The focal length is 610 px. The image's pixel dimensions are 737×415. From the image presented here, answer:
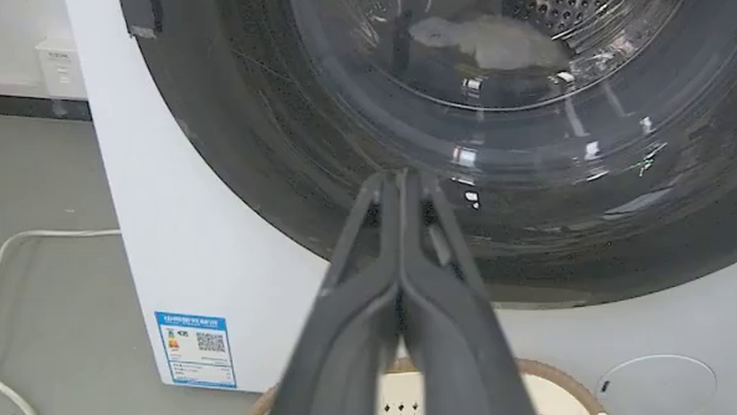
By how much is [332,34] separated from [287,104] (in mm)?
61

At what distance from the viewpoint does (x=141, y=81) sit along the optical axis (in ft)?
1.460

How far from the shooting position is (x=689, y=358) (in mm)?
560

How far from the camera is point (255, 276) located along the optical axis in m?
0.558

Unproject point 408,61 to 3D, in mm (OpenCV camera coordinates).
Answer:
(30, -108, 443)

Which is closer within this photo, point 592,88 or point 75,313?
point 592,88

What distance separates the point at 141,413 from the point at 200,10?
1.572 feet

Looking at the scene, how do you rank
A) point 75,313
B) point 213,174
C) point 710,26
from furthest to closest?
1. point 75,313
2. point 213,174
3. point 710,26

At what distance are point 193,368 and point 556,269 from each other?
39.6cm

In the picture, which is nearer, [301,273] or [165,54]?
[165,54]

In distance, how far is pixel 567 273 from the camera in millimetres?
449

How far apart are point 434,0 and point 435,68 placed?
51 millimetres

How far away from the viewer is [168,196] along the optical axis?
1.683 feet

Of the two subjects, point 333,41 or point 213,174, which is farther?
point 213,174

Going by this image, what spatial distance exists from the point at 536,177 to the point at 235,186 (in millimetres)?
222

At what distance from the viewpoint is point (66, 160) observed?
3.507ft

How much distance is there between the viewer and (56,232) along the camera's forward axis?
92.2cm

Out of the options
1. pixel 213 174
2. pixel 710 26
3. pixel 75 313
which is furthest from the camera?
pixel 75 313

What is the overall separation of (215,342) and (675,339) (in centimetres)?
43.6

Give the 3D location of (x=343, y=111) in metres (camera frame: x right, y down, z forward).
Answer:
(-0.018, -0.071, 0.446)

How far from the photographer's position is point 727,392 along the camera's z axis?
0.584 m

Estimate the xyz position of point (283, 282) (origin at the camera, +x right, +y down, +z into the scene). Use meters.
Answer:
(-0.075, 0.067, 0.558)

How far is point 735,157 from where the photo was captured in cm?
38.0
